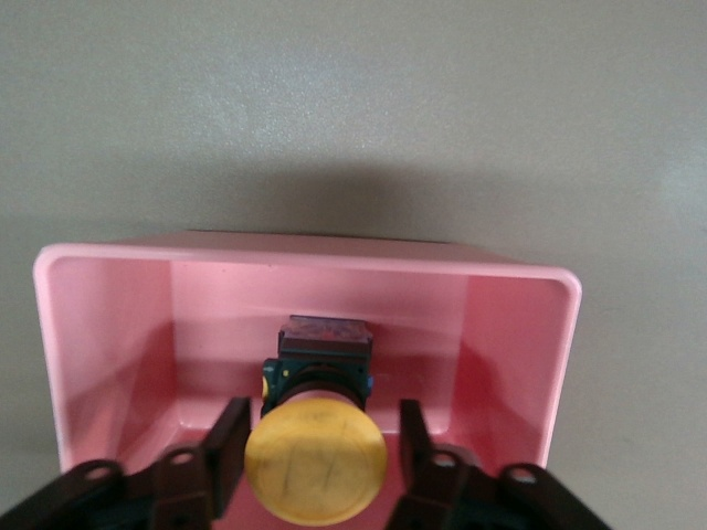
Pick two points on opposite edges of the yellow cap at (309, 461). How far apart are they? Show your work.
Physical span ≈ 3.8 cm
Opposite edges: (245, 461), (386, 461)
Span in the image = 386 - 245 = 141 px
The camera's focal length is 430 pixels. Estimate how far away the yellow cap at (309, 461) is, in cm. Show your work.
Depth = focal length * physical span / span in the image = 430 * 3.8 / 141 = 11.6 cm
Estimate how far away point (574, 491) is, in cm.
22.2
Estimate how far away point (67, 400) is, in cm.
11.7
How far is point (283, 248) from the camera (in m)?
0.126
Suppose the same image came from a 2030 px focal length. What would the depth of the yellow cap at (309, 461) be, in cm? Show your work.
Depth = focal length * physical span / span in the image = 2030 * 3.8 / 141 = 54.7 cm
